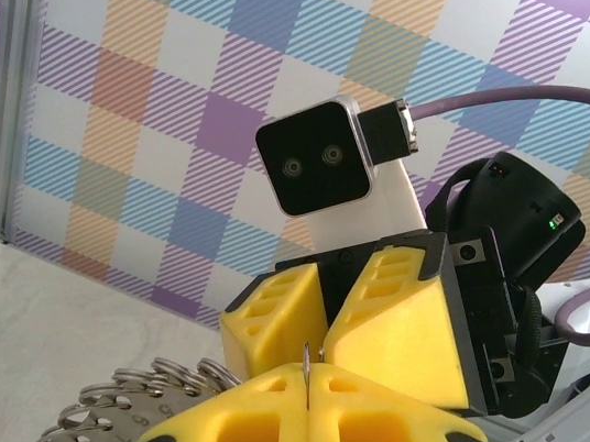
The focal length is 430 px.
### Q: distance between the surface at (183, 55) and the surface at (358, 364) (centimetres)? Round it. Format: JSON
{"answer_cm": 63}

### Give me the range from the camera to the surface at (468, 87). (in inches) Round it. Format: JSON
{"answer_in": 23}

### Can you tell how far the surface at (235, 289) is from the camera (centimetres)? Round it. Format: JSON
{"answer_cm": 75}

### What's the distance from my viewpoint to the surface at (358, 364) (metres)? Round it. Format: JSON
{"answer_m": 0.10}

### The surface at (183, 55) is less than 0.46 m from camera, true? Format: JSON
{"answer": false}

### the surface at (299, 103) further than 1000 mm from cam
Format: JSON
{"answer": false}

